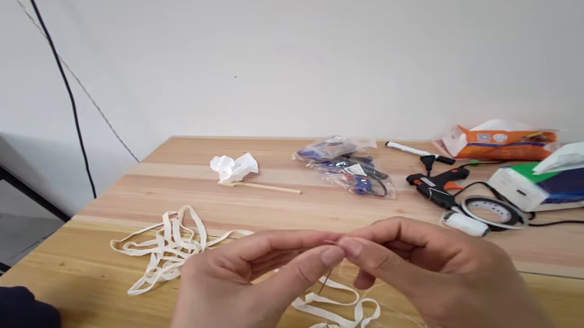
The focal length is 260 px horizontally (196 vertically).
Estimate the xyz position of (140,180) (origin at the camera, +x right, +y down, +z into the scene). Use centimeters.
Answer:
(-34.3, 5.0, 55.8)

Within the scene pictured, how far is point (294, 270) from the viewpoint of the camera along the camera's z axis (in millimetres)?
132

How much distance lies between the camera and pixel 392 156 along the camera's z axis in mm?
600

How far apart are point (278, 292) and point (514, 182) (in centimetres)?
49.0

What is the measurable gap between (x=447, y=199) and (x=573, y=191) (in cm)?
17.6

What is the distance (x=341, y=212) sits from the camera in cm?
44.5

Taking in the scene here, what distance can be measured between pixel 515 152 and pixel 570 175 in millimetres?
137

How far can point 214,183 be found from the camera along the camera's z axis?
53.7cm

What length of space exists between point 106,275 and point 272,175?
36.0 cm

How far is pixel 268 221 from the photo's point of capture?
42.6cm

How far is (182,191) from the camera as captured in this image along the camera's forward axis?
1.680 ft

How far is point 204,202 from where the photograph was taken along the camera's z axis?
0.476 metres

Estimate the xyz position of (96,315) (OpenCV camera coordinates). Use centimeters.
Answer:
(-25.0, 25.7, 28.9)

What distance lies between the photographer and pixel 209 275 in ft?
0.425

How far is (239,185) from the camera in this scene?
520 mm

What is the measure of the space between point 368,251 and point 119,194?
546 millimetres

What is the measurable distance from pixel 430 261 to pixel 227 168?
0.433 m

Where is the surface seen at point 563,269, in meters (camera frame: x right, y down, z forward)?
(0.355, 0.186, 0.357)
